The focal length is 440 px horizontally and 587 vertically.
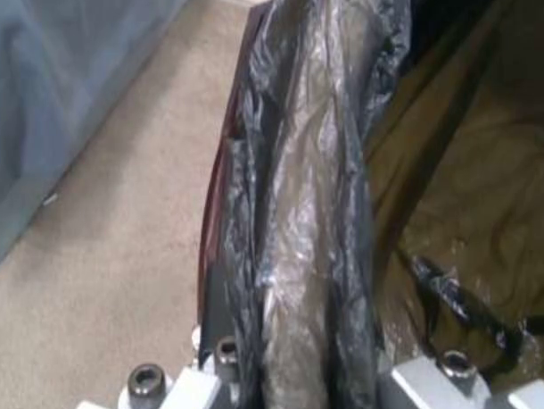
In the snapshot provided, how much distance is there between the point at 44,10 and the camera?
0.400 metres

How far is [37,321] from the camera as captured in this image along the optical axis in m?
0.477

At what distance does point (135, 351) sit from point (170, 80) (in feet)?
1.421

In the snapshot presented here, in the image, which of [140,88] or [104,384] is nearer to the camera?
[104,384]

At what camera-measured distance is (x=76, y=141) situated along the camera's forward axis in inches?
18.93

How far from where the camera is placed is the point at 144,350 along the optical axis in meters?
0.497

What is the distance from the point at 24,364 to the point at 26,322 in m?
0.040

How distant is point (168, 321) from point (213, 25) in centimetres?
59.7

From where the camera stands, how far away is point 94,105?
1.765 ft

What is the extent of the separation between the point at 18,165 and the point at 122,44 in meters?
0.247

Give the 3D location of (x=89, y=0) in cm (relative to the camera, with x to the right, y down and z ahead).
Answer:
(-20.7, -17.3, 48.6)

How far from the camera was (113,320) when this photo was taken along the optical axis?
508 millimetres

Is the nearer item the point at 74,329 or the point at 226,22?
the point at 74,329

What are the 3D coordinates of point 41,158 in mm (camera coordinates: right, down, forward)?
(-230, -34, 419)

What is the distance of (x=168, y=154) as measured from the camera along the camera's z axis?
682mm

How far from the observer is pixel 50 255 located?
532 mm

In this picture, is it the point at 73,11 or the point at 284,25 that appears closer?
the point at 284,25

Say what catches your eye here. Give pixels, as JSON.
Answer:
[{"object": "trash bin", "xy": [306, 202]}]
